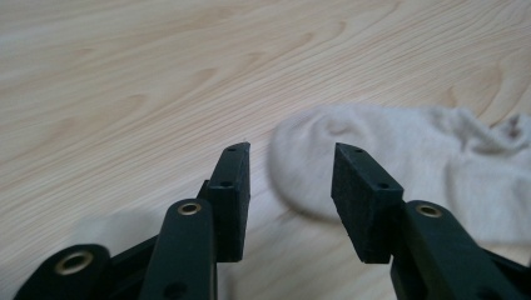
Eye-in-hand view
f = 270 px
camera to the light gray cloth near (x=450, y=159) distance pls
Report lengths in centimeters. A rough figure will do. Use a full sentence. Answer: The z-distance from the camera to the light gray cloth near (x=450, y=159) is 15 cm.
